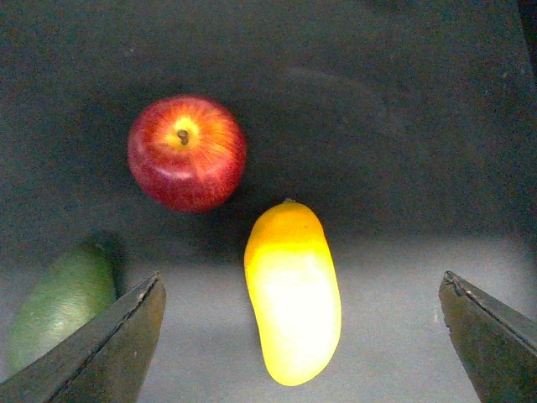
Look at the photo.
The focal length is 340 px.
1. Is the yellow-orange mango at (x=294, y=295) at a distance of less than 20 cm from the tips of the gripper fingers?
yes
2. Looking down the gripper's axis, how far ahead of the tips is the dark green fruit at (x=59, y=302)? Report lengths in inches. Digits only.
2.5
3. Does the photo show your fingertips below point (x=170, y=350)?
no
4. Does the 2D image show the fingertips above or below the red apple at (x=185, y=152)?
below
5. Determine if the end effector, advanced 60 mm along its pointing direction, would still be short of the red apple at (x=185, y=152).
yes
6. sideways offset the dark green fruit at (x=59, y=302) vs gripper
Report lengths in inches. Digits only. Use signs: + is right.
-5.2
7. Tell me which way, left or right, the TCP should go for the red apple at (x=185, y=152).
left
